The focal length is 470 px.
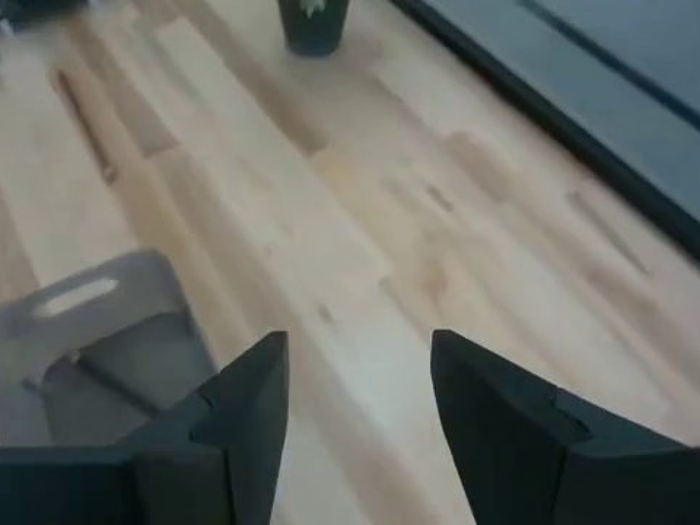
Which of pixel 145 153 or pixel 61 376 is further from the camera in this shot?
pixel 145 153

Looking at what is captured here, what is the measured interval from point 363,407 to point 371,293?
94 millimetres

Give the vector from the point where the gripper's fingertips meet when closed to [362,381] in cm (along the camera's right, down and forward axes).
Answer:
(0.6, 7.2, 25.3)

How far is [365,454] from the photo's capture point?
33.7 cm

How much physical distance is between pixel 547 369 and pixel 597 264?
113 millimetres

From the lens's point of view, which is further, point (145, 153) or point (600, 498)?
point (145, 153)

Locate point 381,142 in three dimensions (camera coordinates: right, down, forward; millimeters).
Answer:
(31, -121, 482)

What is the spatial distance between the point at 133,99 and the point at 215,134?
10.6 cm

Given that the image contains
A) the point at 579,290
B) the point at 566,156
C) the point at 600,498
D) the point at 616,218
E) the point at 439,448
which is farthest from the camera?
the point at 566,156

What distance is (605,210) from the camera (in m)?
0.455

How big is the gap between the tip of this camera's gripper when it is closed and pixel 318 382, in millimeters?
262

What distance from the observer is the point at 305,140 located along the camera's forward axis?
0.476 m

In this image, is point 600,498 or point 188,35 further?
point 188,35

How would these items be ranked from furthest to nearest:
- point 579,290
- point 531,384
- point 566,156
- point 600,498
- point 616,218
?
1. point 566,156
2. point 616,218
3. point 579,290
4. point 531,384
5. point 600,498

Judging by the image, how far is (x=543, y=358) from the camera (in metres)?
0.381

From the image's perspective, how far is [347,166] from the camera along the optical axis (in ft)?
1.520

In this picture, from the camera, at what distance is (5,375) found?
0.998ft

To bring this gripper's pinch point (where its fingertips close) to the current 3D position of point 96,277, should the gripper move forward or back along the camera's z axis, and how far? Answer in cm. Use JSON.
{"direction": "forward", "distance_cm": 20.0}

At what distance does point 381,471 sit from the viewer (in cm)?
33.3

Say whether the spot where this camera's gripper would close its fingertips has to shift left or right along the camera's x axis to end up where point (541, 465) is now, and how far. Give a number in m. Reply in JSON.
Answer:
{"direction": "right", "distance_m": 0.023}

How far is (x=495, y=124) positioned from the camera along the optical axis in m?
0.501

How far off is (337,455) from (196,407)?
292 millimetres

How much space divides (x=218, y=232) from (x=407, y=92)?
0.848 feet

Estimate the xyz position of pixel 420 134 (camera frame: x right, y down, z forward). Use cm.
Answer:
(7.1, -13.0, 48.9)

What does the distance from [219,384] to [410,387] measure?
0.304 metres

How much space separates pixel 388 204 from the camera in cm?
44.4

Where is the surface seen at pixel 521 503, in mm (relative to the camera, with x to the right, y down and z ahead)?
(25, 36, 71)
